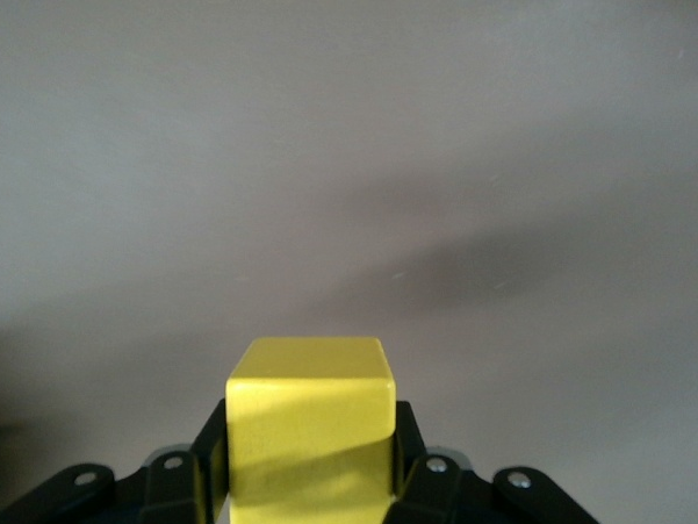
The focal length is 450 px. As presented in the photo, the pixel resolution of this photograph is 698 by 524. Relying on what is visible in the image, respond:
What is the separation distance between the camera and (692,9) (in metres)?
0.347

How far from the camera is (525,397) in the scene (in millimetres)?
418

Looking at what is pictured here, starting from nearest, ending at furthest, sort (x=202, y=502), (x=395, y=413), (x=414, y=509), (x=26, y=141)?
(x=414, y=509)
(x=202, y=502)
(x=395, y=413)
(x=26, y=141)

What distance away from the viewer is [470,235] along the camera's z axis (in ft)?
1.239

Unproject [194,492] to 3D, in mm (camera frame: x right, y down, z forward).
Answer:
(-37, 55, 106)

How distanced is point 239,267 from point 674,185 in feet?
1.225

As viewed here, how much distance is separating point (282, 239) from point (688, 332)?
14.98 inches

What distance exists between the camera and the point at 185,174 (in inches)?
13.81

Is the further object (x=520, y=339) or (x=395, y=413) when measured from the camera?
(x=520, y=339)

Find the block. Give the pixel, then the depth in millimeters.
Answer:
(311, 436), 132 millimeters

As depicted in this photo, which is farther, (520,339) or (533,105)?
(520,339)

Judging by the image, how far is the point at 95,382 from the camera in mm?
386

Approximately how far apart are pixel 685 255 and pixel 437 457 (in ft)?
1.296

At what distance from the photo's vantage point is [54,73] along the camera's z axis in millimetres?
328

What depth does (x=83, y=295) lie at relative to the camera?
0.367 meters

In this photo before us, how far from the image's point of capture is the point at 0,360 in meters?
0.375

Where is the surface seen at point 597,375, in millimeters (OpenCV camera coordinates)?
(232, 106, 417)

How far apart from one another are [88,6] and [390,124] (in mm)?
235
